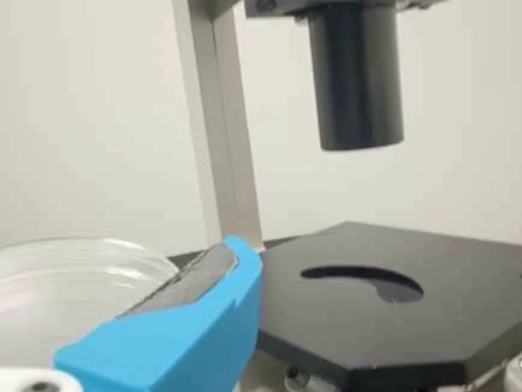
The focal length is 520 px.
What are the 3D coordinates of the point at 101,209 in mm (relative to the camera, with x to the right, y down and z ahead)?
(-326, 28, 1054)

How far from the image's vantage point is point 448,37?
57.6 centimetres

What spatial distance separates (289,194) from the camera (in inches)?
37.39

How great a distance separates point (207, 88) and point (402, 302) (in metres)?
0.217

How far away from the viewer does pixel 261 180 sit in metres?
0.947

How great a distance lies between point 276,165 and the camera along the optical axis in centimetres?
94.0

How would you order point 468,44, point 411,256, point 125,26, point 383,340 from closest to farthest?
point 383,340
point 411,256
point 468,44
point 125,26

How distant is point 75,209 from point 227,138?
28.66 inches

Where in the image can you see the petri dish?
(28, 297)

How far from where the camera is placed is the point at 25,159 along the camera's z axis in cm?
103.2

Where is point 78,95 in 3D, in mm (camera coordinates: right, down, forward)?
(-350, -193, 993)

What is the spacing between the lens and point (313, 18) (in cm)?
28.8

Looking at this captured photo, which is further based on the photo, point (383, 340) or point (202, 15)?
point (202, 15)

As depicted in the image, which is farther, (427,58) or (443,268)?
(427,58)

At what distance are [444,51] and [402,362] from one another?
1.445 feet

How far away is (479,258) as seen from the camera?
0.340 meters

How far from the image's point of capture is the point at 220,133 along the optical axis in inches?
16.46

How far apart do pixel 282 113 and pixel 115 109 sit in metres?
0.327
